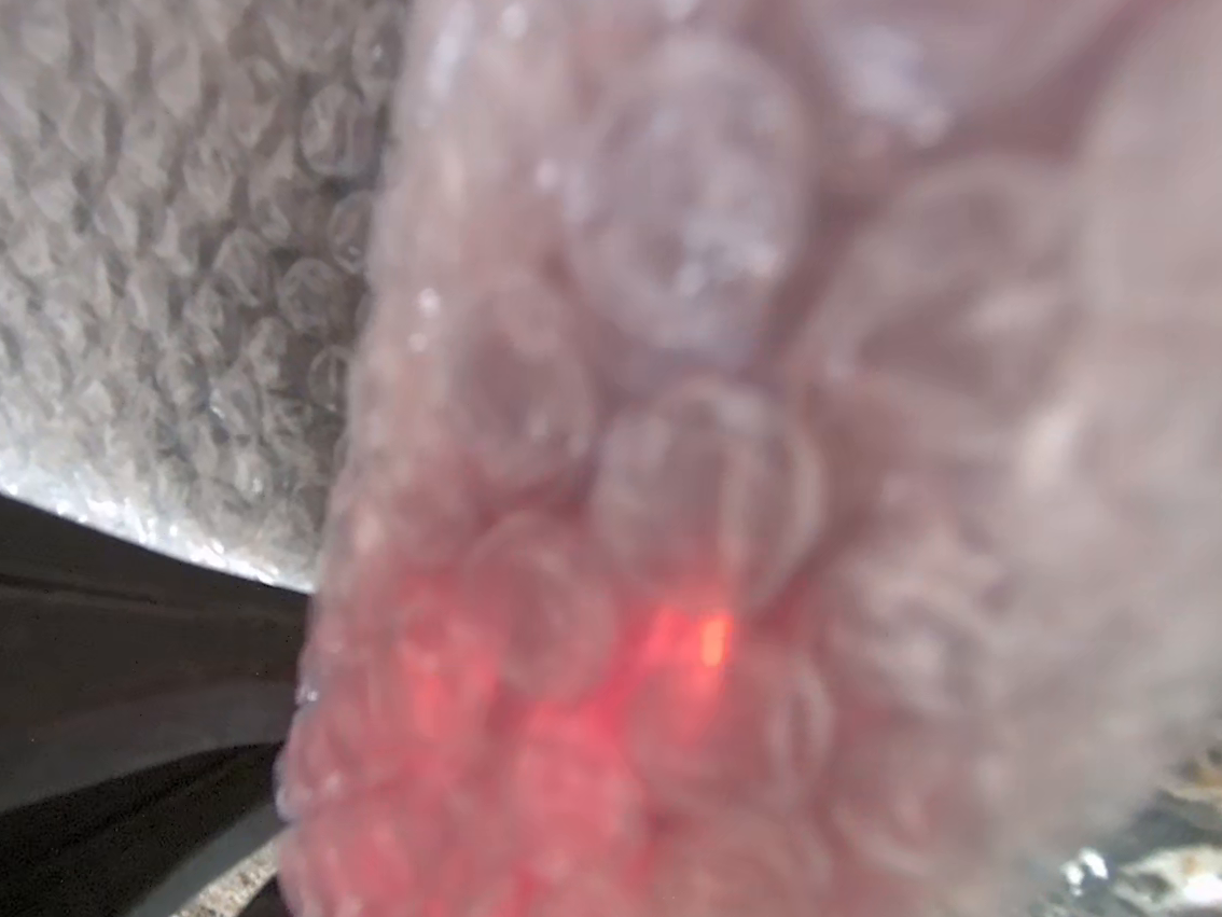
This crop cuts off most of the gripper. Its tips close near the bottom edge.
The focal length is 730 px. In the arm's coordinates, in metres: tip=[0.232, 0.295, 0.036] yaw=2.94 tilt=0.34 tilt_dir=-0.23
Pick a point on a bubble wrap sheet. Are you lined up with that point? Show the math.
Bubble wrap sheet: pixel (87, 47)
Spot straight below the gripper: (600, 751)
Offset right in the image ≈ -0.073 m
Offset up in the image ≈ 0.094 m
Image right, in the arm's axes = (cos(yaw), sin(yaw)) = (cos(2.94), sin(2.94)) = (-0.980, 0.200)
Image up, in the arm's axes = (-sin(yaw), cos(yaw)) = (-0.200, -0.980)
Move = offset right × image right + offset up × image up = -0.073 × (-0.980, 0.200) + 0.094 × (-0.200, -0.980) = (0.053, -0.107) m
New position = tip + move = (0.232, 0.295) + (0.053, -0.107) = (0.285, 0.188) m
Distance to move = √(0.053² + (-0.107)²) = 0.119 m
Lined up (within 0.02 m)? 0.119 ≥ 0.02, so no
